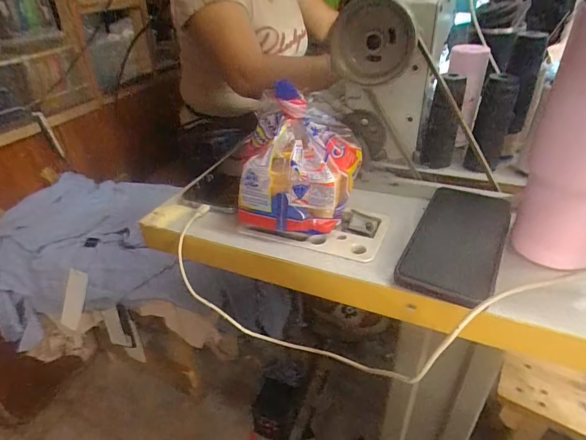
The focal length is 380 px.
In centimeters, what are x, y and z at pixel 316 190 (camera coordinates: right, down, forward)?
(2.3, -2.8, 36.9)

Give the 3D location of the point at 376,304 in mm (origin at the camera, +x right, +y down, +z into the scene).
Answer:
(77, 78, 353)

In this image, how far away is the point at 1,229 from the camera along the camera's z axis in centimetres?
79.9

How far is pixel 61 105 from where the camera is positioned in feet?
2.88

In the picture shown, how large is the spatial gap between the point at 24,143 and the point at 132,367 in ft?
2.10

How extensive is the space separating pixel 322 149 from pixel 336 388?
868 millimetres

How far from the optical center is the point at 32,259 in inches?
30.11

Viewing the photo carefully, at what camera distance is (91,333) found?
1010 mm

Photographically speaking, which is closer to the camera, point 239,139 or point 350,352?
point 239,139

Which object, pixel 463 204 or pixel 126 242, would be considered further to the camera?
pixel 126 242

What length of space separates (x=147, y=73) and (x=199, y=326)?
2.142 ft

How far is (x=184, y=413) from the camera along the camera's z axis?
1045 mm

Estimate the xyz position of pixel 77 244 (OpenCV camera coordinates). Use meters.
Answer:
(-0.432, 0.050, 0.771)

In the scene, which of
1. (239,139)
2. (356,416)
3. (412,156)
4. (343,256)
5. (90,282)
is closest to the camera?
(343,256)

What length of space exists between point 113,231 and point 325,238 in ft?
1.83

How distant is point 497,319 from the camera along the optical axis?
1.013ft

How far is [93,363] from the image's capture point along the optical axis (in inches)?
42.65

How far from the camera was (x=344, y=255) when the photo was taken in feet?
1.24

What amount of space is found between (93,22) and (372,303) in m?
0.84

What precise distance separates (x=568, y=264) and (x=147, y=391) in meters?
1.07

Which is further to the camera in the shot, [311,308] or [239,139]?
[311,308]

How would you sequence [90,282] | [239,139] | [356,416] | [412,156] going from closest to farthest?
[412,156] < [90,282] < [239,139] < [356,416]

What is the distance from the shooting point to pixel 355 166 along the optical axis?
1.300ft
